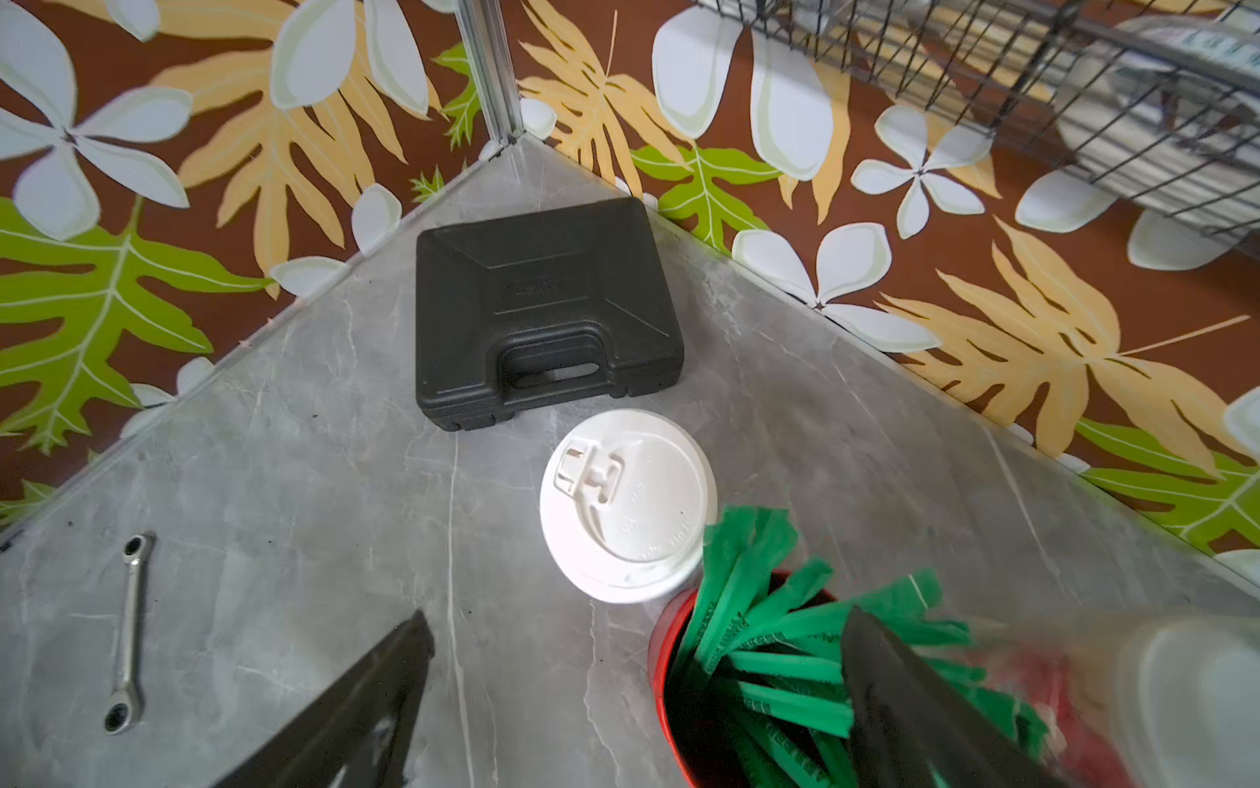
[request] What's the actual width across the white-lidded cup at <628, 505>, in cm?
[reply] That'd be about 8.5 cm.
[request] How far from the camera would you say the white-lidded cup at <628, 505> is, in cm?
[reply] Depth: 21.3 cm.
